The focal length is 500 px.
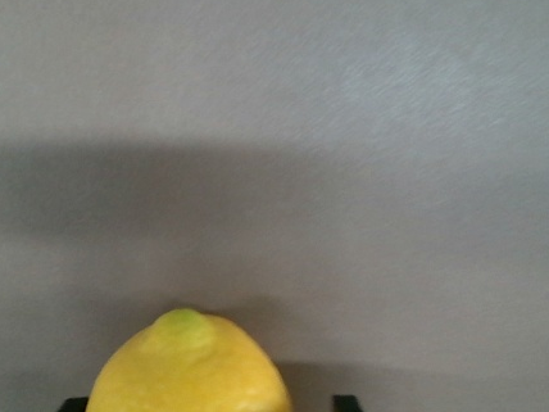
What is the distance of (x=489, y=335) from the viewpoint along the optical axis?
169 millimetres

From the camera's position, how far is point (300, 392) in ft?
0.562

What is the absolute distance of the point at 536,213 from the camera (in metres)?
0.163

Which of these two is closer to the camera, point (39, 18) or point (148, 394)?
point (148, 394)

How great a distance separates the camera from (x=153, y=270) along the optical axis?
0.163 metres

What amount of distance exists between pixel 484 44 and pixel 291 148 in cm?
6.5

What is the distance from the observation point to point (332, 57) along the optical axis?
0.155 metres

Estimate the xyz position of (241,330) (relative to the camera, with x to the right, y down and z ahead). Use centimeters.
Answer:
(-1.1, 4.0, 15.9)

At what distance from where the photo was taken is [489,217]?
16.3 centimetres

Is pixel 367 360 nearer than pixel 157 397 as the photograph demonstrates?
No

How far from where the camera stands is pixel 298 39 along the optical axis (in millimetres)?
154

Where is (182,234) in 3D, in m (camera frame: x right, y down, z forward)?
(-0.030, 0.009, 0.162)

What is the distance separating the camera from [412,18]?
0.505 feet

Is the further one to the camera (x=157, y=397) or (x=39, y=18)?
(x=39, y=18)

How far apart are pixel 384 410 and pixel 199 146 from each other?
0.111 metres

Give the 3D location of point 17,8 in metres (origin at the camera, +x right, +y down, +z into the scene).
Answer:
(-0.079, -0.061, 0.150)

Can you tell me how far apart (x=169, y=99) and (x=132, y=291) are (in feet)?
0.213

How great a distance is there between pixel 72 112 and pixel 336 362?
0.395 feet

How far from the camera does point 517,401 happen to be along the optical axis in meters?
0.173

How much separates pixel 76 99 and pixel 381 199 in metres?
0.102

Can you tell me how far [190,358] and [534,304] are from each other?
11.5 centimetres
